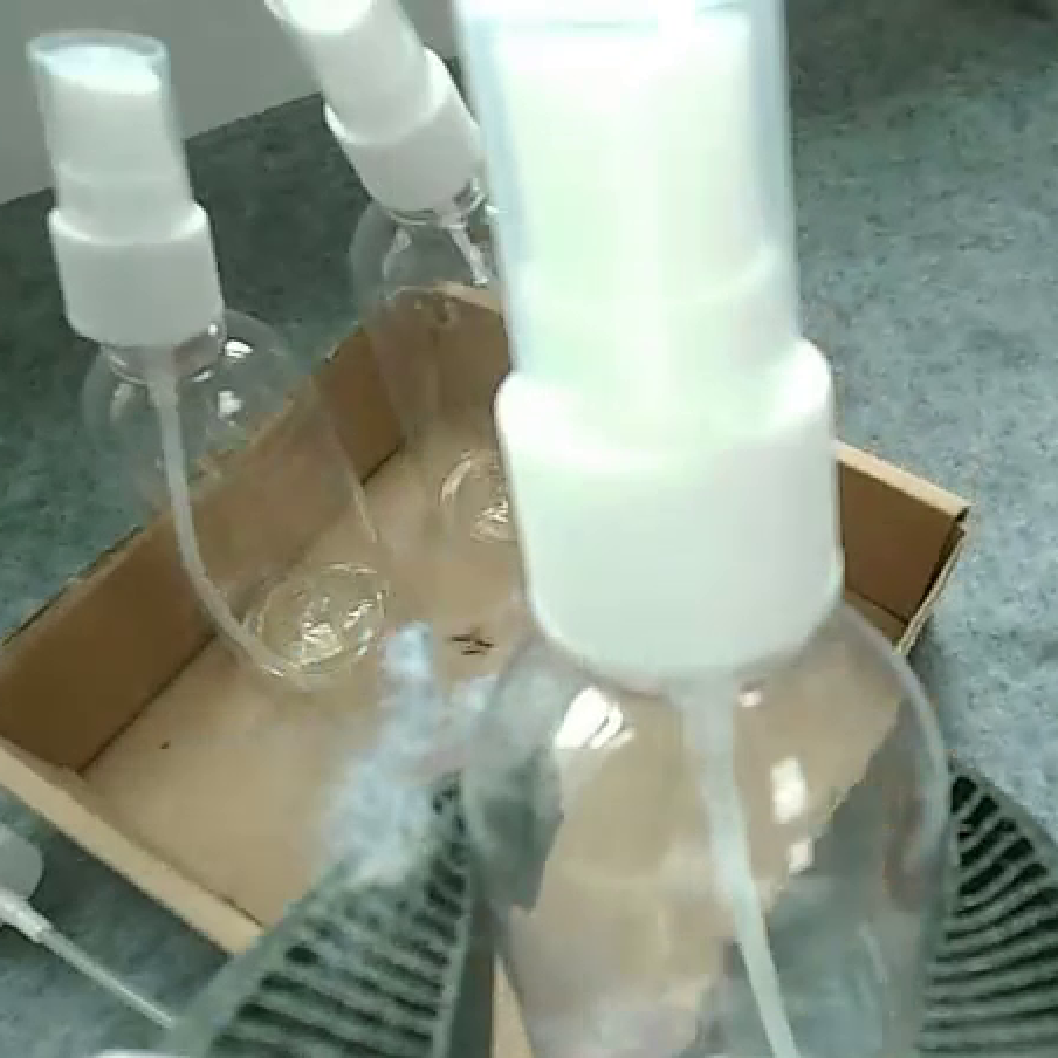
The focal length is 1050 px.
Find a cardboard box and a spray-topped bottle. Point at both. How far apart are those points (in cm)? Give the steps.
Cardboard box: at (108, 712), depth ≈ 24.0 cm
Spray-topped bottle: at (202, 408), depth ≈ 18.6 cm
Difference in the image plane ≈ 7.6 cm
Depth difference = 24.0 - 18.6 = 5.4 cm
Straight-line distance = √(difference in the image plane² + depth difference²) = √(7.6² + 5.4²) = 9.3 cm
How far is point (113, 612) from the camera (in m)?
0.231
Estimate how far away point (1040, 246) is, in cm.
33.9
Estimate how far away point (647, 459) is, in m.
0.075
